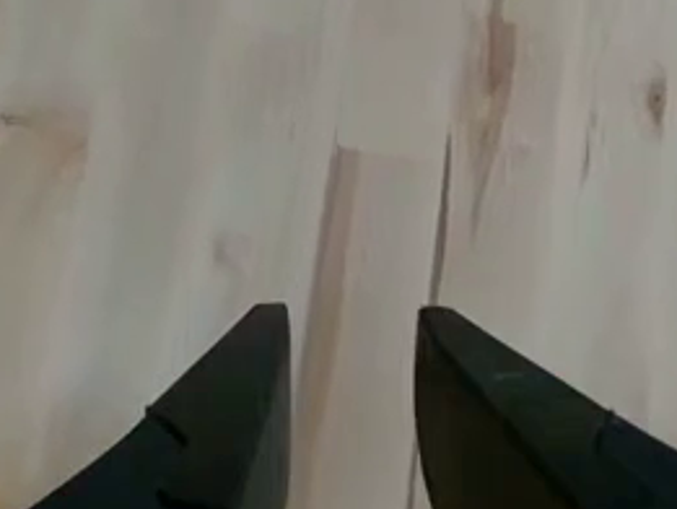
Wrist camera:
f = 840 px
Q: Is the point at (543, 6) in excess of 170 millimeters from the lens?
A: yes
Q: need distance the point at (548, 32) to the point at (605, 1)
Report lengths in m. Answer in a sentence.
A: As the crow flies, the point at (548, 32) to the point at (605, 1) is 0.03 meters.
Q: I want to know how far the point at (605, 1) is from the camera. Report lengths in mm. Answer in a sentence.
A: The point at (605, 1) has a depth from the camera of 346 millimeters.
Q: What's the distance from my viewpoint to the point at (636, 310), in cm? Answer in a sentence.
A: Along the camera's viewing axis, the point at (636, 310) is 33 centimeters out.
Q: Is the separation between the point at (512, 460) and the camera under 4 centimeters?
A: no
